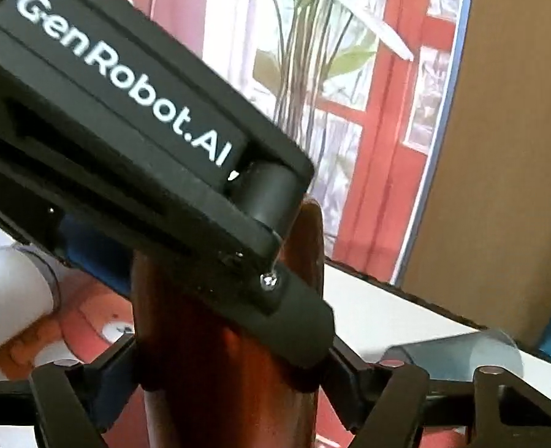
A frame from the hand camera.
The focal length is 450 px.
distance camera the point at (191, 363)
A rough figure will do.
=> Approximately 105 mm.
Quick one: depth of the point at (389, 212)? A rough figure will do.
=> Approximately 671 mm.
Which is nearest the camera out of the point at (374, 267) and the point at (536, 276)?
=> The point at (536, 276).
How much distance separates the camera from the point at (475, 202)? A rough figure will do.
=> Approximately 582 mm.
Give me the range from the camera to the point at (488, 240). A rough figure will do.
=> Approximately 583 mm.
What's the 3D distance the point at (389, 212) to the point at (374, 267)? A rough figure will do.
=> Approximately 96 mm.
